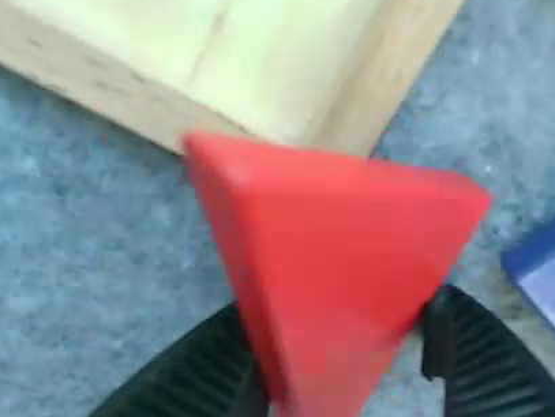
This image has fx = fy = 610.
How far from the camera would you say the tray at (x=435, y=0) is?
8.5cm
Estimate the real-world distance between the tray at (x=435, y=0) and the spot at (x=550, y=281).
5.2cm
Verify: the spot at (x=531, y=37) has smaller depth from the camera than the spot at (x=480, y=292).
yes
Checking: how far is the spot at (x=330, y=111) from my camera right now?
9.8cm
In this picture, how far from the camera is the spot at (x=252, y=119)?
10.5cm
